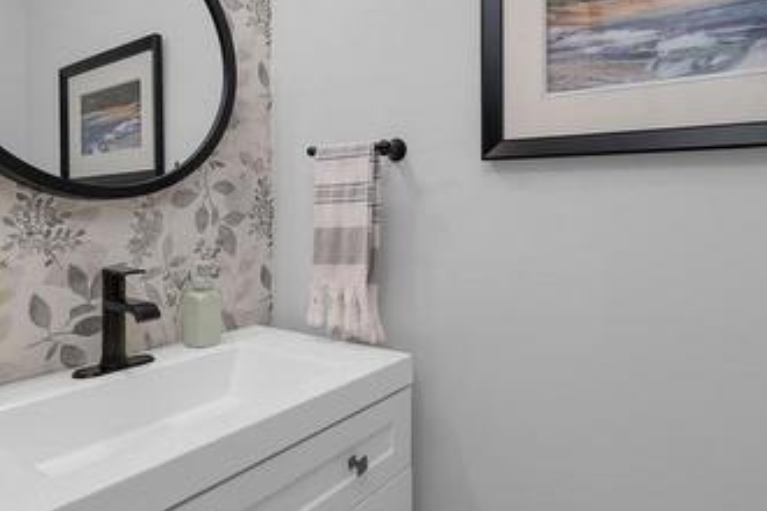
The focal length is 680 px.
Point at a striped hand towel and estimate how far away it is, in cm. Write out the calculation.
Position in the image: (345, 242)
Opposite edges: (345, 145), (345, 337)
Span in the image = 337 - 145 = 192 px
Physical span ~ 35.2 cm
Distance = focal length * physical span / span in the image = 680 * 35.2 / 192 = 124.7 cm
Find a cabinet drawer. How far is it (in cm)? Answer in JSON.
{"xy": [256, 509], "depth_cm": 87.0}
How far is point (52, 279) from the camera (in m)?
1.08
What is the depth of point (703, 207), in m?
0.96
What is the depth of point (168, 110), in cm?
121.1
